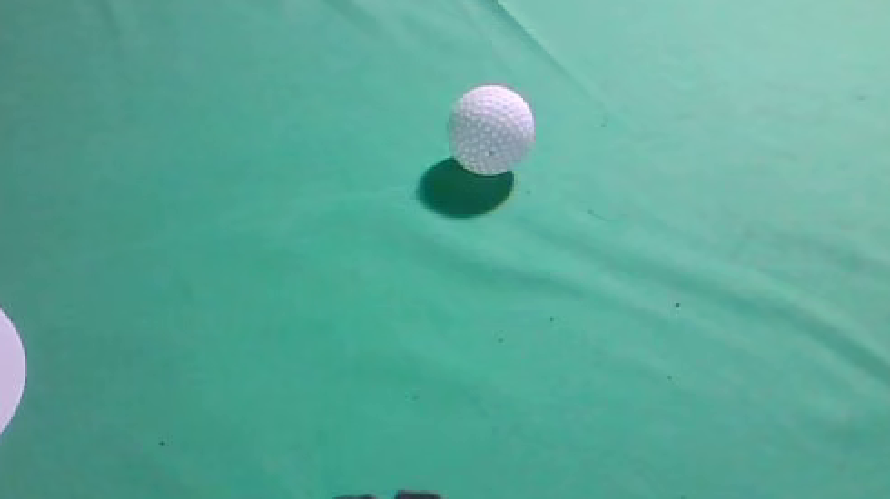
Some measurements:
<question>With x growing to the right, is centre_x minus the green table cloth located at (663,372)'s x less than zero?
[a] no
[b] yes</question>
<answer>[b]</answer>
<question>Which half of the frame is the better place to drop a tool that must not touch the part of the green table cloth located at (663,372), right or left?
[a] left
[b] right</question>
<answer>[a]</answer>
